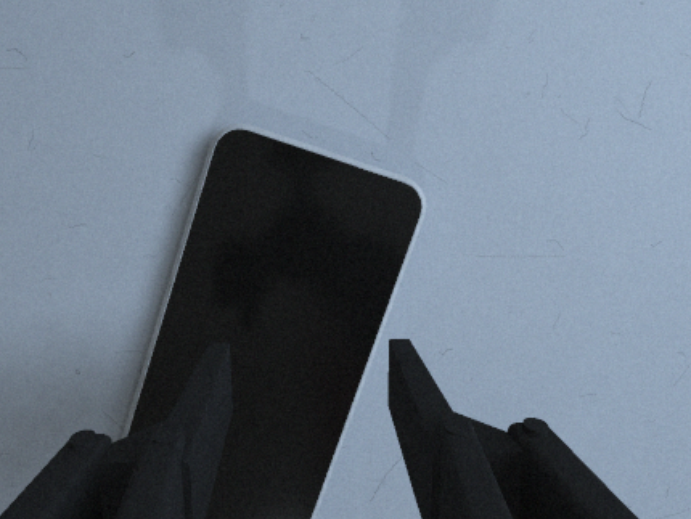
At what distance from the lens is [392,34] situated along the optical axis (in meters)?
0.17

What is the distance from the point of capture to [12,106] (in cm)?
16.4

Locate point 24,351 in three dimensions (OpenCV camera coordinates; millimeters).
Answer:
(-115, 32, 183)

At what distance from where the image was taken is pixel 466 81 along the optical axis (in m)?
0.17

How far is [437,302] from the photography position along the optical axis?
0.629 feet

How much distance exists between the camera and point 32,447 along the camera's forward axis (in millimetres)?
191

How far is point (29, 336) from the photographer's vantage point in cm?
18.2

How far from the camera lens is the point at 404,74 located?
6.81 inches

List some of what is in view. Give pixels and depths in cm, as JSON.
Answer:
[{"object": "phone", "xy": [290, 320], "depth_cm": 18.0}]

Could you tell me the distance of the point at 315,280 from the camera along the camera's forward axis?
6.99 inches
